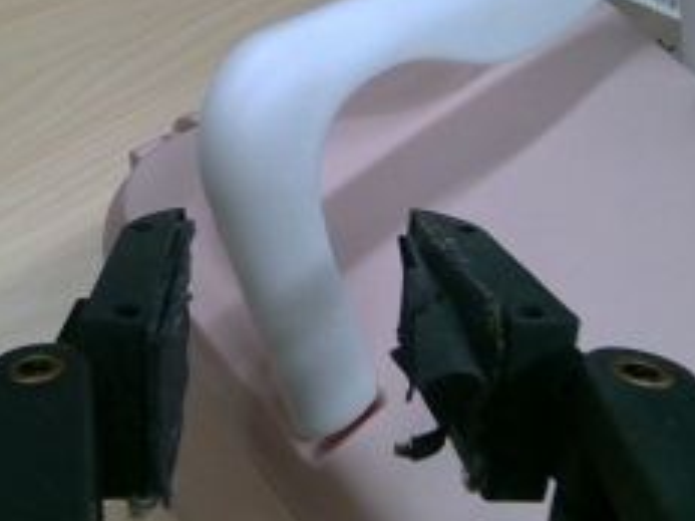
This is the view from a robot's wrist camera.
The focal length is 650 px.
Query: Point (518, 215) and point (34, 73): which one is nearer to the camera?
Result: point (518, 215)
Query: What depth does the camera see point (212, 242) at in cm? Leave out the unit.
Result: 15.7
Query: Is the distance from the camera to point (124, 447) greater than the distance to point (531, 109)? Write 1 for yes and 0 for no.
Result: 0
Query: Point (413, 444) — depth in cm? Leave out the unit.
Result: 12.5
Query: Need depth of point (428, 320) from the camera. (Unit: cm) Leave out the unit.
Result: 9.1
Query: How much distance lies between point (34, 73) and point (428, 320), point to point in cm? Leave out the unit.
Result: 31.8
